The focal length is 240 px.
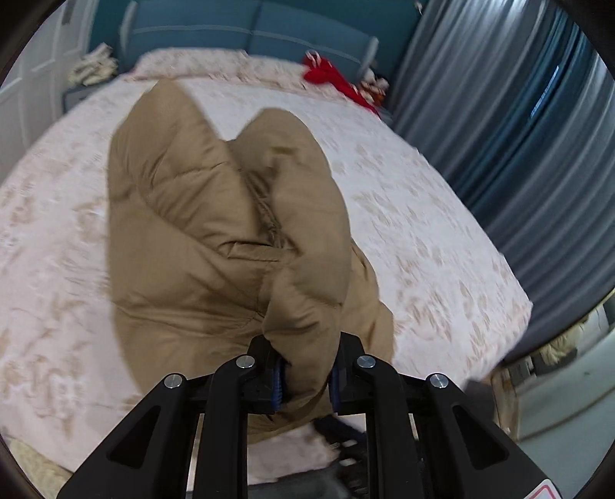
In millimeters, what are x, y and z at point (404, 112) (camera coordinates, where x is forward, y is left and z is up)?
(1620, -796, 1225)

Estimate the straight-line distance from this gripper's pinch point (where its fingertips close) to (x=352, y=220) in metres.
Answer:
0.388

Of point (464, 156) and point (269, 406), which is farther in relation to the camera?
point (464, 156)

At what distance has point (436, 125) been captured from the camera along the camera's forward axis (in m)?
1.369

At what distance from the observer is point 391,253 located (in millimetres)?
466

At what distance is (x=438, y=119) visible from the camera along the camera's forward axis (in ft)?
4.408

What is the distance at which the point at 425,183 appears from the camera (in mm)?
821

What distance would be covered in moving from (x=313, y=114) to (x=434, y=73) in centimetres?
130.4

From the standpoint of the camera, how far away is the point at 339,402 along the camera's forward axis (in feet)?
0.205

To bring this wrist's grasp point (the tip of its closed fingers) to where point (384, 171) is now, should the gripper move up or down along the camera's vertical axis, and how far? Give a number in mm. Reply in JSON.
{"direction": "up", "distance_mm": 329}

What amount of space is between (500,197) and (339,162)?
3.632 ft

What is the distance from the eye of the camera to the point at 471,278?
0.528 meters

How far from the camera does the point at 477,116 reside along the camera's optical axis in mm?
1056

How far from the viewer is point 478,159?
1.135m

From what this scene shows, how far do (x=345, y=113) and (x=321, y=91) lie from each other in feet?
0.984

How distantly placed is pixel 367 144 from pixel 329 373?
965 mm

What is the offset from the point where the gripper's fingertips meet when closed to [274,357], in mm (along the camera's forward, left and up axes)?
(-52, 12, 0)

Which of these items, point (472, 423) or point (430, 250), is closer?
point (472, 423)

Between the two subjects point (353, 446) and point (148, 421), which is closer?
point (148, 421)

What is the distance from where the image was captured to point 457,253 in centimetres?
57.8

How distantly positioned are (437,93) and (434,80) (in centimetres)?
14.2

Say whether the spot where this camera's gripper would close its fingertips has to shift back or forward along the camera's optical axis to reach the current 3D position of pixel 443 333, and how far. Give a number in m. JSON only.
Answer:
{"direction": "forward", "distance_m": 0.241}

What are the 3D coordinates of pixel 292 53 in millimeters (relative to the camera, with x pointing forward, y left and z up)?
(1213, 120, 1431)

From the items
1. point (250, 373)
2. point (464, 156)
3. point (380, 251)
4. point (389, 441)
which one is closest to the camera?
point (389, 441)

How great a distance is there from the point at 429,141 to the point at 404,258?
1.490 m

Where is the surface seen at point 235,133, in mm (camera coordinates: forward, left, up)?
(589, 210, 354)

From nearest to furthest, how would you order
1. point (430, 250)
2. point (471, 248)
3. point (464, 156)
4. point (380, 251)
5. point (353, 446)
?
point (353, 446) → point (380, 251) → point (430, 250) → point (471, 248) → point (464, 156)
